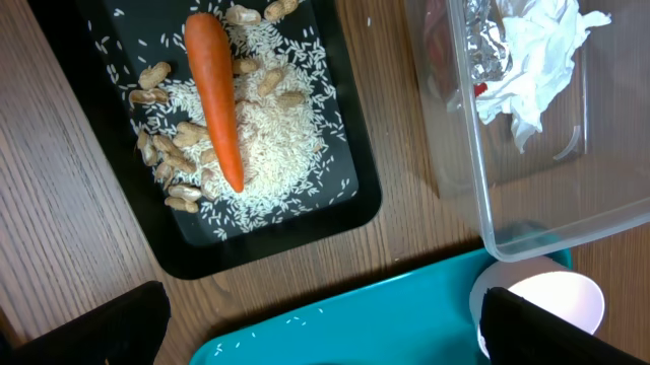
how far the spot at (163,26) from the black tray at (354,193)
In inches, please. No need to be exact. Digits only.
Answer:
8
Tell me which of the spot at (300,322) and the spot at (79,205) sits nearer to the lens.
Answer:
spot at (79,205)
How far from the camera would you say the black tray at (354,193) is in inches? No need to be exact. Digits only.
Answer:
12
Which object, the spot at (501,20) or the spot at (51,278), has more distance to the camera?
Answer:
spot at (51,278)
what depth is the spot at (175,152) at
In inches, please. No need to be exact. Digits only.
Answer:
11
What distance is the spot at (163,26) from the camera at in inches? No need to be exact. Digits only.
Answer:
10
